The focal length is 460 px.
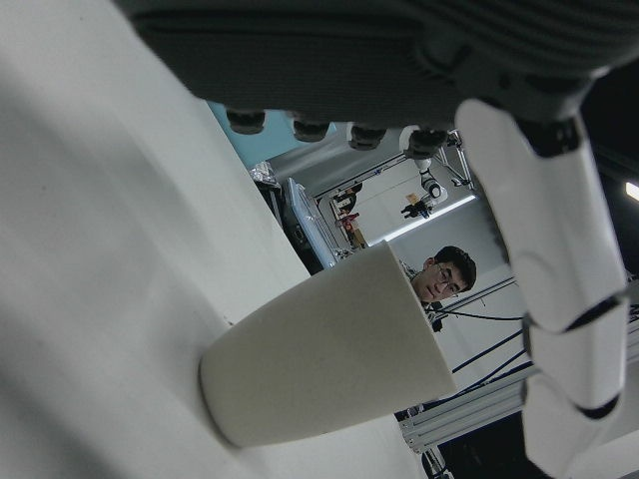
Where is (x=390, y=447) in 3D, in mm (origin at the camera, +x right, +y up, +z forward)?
(96, -289, 634)

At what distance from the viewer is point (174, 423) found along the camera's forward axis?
0.600 feet

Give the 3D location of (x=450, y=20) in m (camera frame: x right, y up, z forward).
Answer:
(0.018, 0.030, 0.063)

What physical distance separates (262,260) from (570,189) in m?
0.372

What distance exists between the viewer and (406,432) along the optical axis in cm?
80.7

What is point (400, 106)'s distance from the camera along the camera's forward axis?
0.089m

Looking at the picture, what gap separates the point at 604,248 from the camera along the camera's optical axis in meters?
0.076

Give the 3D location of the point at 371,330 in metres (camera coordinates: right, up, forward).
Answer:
(0.020, -0.037, 0.184)

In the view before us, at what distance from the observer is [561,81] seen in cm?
6.7

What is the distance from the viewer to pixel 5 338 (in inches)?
4.97

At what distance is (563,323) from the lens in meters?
0.082

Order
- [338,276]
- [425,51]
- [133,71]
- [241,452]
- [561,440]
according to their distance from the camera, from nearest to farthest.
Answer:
[425,51], [561,440], [338,276], [241,452], [133,71]

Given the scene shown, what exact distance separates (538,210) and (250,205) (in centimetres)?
43.4

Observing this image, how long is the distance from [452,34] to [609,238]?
4.3 cm

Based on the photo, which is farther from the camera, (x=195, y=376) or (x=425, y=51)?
(x=195, y=376)

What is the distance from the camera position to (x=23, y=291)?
0.140 m

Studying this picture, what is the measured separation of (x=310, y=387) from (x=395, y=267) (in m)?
0.061

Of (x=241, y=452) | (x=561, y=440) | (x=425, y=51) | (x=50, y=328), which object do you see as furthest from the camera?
(x=241, y=452)

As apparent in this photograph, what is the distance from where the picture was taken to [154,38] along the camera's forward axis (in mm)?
78

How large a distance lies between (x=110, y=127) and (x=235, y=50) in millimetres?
201

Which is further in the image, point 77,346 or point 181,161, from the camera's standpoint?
point 181,161
